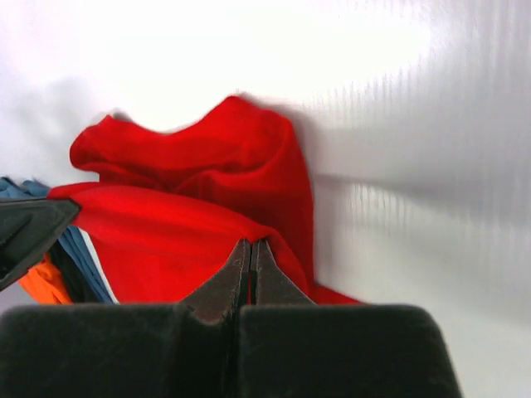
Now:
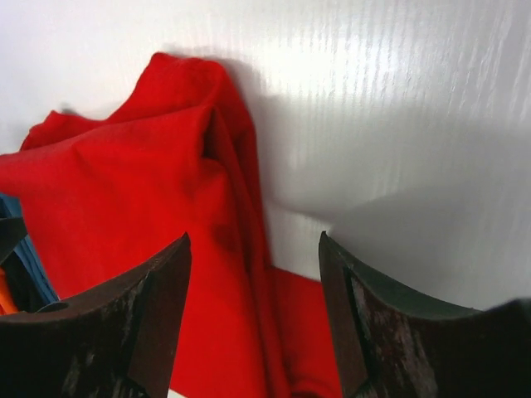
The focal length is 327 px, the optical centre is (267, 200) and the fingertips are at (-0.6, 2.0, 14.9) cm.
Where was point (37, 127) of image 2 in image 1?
[93, 129]
